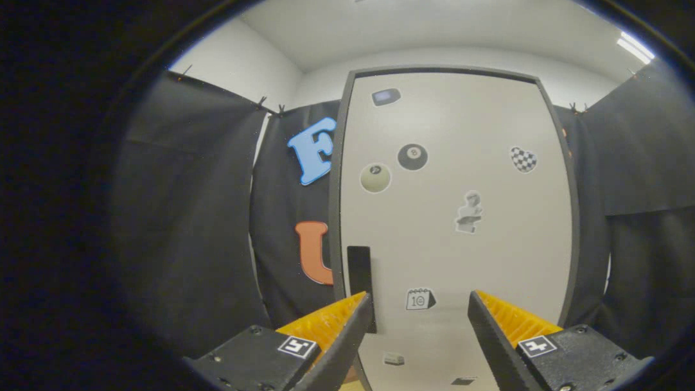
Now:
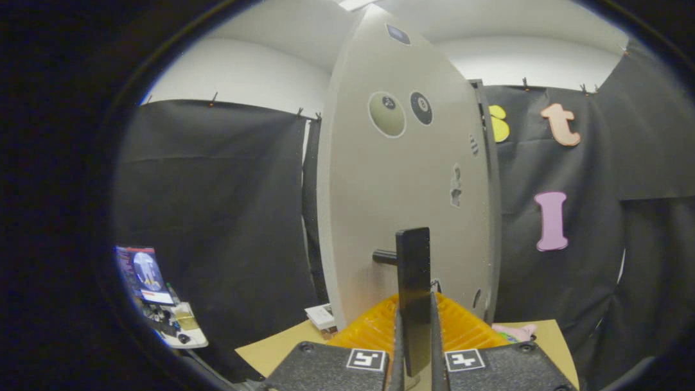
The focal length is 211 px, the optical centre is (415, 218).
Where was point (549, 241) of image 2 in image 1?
hidden
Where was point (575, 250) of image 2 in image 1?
hidden
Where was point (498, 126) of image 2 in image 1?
hidden
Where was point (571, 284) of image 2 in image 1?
hidden
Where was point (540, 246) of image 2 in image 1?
hidden
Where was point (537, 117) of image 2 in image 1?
hidden
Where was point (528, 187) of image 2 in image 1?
hidden
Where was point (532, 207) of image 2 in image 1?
hidden
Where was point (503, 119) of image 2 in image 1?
hidden
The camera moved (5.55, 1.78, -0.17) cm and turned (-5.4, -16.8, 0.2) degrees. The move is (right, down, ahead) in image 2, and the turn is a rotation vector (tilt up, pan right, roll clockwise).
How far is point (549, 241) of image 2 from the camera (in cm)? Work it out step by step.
Same point in image 1: hidden, so can't triangulate
Estimated depth ≈ 78.6 cm
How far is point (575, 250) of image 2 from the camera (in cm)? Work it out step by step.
Same point in image 1: hidden, so can't triangulate
Estimated depth ≈ 72.3 cm
